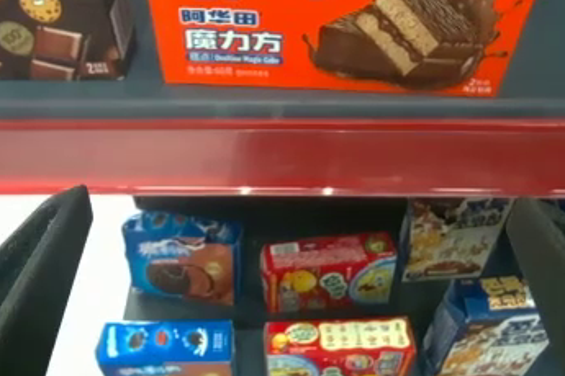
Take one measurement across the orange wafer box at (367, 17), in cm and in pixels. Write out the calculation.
True size ≈ 18.0 cm
Endpoints: (153, 17), (526, 17)
Size in pixels = 526 - 153 = 373 px
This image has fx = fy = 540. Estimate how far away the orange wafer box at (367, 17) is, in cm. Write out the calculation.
Depth = focal length * true size / size in pixels = 540 * 18.0 / 373 = 26.1 cm
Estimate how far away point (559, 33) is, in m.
0.320
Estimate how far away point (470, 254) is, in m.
0.677
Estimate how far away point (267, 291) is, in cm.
66.1
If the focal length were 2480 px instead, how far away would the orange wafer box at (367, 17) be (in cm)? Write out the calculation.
Depth = focal length * true size / size in pixels = 2480 * 18.0 / 373 = 119.7 cm
